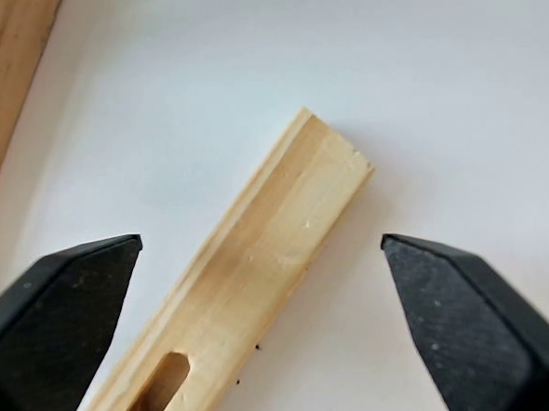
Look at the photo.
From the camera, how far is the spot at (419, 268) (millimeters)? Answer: 76mm.
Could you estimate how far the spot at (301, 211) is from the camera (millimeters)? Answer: 111mm.
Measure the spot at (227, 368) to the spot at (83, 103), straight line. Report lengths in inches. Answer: 5.7in.
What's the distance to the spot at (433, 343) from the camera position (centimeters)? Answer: 6.9cm.
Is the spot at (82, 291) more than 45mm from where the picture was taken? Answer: Yes.
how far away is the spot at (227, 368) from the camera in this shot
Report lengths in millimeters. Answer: 101mm.
